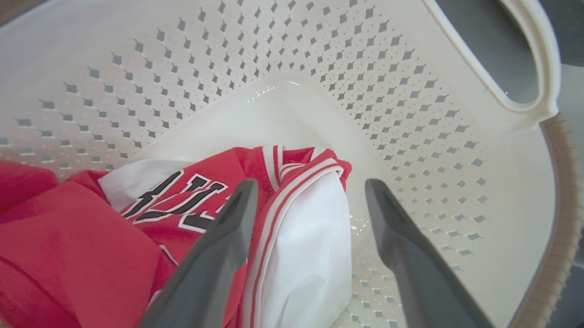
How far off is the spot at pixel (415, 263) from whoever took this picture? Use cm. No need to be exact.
around 6 centimeters
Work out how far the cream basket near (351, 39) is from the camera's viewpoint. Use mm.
around 176 millimeters
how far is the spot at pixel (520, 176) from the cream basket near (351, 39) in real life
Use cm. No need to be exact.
around 13 centimeters
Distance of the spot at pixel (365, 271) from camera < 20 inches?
yep
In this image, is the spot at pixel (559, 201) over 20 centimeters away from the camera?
nope
